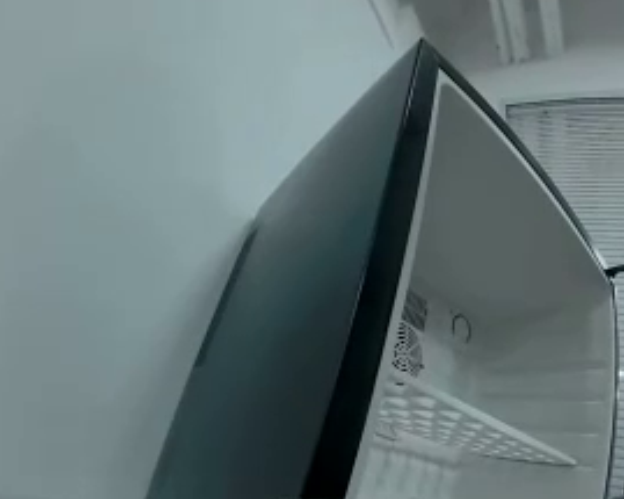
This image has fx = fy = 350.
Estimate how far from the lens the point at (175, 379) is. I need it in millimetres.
Roughly 394 mm from the viewpoint.
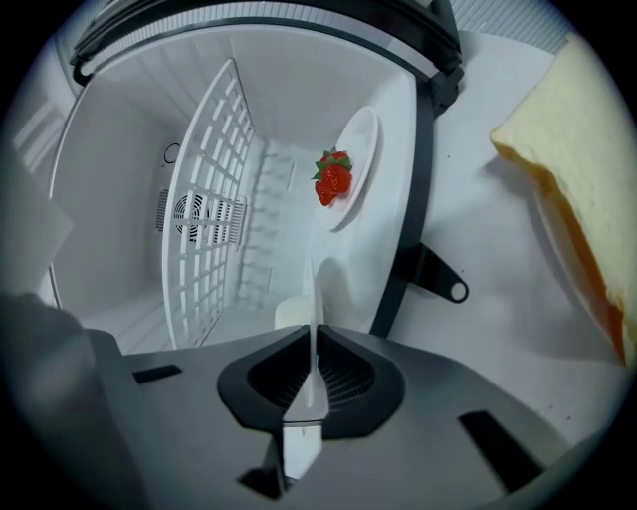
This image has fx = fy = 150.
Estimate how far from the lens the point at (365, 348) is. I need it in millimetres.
Roughly 72 mm from the viewpoint.
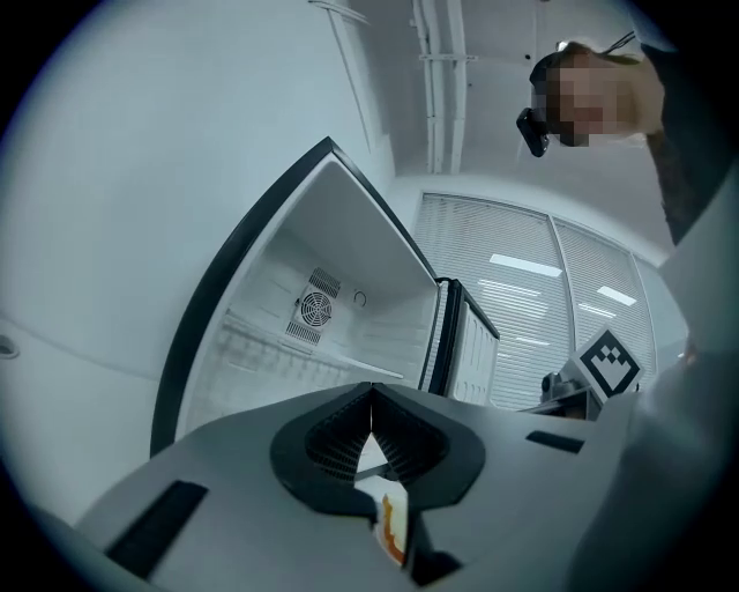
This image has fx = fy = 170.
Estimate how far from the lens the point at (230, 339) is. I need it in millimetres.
Roughly 271 mm from the viewpoint.
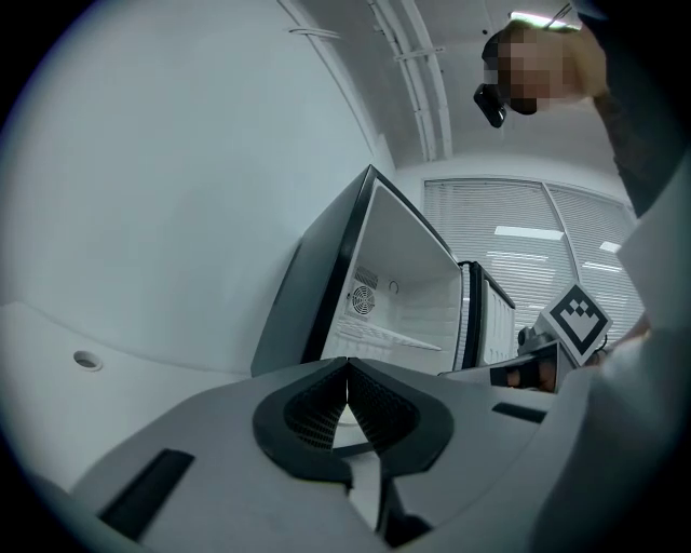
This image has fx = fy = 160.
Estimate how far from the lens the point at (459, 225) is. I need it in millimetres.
Roughly 1077 mm from the viewpoint.
